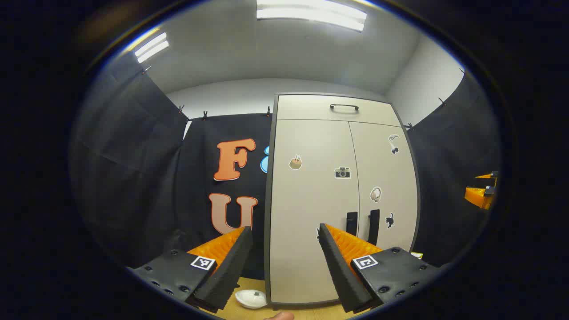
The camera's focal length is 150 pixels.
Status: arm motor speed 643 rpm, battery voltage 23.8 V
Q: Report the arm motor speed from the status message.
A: The arm motor speed is 643 rpm.
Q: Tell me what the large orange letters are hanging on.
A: The orange letters are on a black curtain.
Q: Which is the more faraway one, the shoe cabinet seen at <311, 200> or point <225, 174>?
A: point <225, 174>
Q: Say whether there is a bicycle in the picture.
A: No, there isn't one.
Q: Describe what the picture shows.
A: A fisheye view past two black and orange gripper fingers shows a pale cabinet with stickers on its doors, dark curtains with large letters, and bright ceiling lights.
